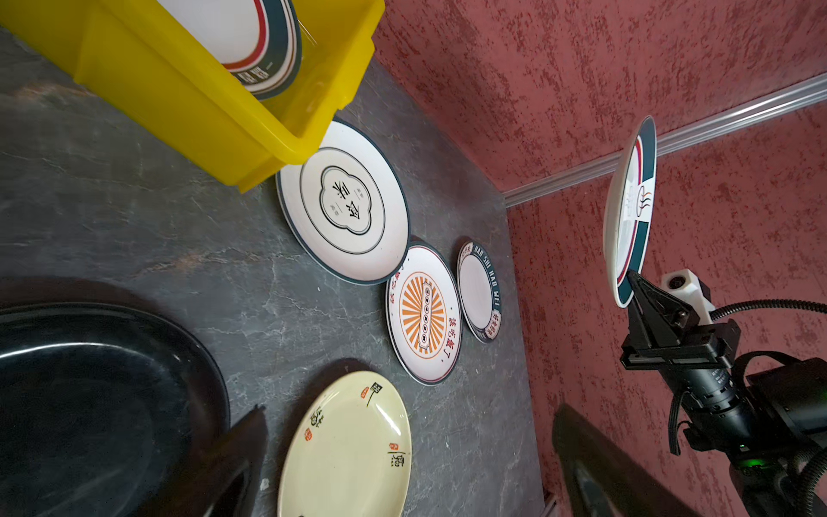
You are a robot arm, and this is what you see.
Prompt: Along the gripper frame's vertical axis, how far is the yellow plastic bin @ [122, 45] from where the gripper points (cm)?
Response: Move the gripper 11.1 centimetres up.

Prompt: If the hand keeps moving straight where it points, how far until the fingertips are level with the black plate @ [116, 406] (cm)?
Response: It's 4.9 centimetres.

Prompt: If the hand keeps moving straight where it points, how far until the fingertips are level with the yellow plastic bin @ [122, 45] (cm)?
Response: It's 11.6 centimetres.

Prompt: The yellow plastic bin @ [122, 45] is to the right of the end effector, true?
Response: no

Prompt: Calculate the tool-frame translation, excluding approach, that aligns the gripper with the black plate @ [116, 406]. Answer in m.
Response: It's 0.161 metres to the left and 0.053 metres down in the gripper's frame.

